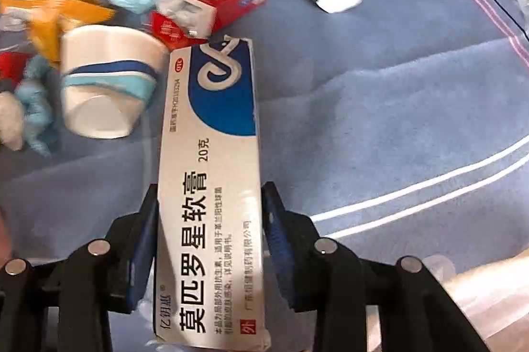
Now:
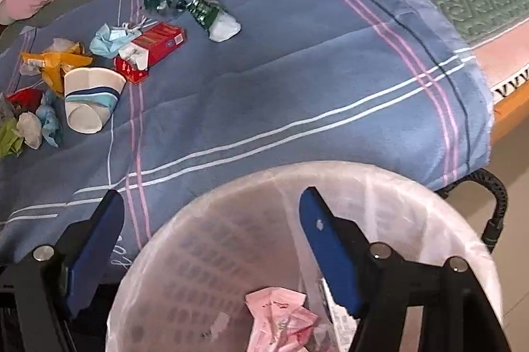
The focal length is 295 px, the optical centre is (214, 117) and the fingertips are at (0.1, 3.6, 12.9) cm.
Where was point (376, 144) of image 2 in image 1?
[527, 203]
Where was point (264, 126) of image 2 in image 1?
[422, 171]
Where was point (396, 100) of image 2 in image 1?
out of view
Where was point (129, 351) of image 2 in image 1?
out of view
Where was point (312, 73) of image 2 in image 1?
[469, 92]
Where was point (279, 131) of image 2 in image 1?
[440, 180]
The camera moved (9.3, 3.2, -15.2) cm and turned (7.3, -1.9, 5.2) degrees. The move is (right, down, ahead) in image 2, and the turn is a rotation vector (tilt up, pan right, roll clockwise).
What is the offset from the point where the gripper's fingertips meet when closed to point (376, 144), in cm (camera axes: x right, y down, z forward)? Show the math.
In image 1: (527, 203)
Lens distortion: too large to triangulate
Depth: about 24.9 cm
Right of the camera: about 15.4 cm
Down from the camera: about 2.5 cm
From the fingertips = (right, down, depth) - fingertips = (15.4, 2.5, 24.9) - (0.1, 3.6, 12.9) = (15.3, -1.1, 12.0) cm
Between the fingers? no
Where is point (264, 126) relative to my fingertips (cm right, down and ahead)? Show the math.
In image 1: (422, 171)
Lens distortion: too large to triangulate
Depth: about 29.4 cm
Right of the camera = (x - centre x) * depth / focal length = (264 - 214) * 29.4 / 295 = 5.0 cm
Down from the camera = (y - centre y) * depth / focal length = (126 - 117) * 29.4 / 295 = 0.9 cm
From the fingertips = (right, down, depth) - fingertips = (5.0, 0.9, 29.4) - (0.1, 3.6, 12.9) = (4.9, -2.7, 16.5) cm
Between the fingers? no
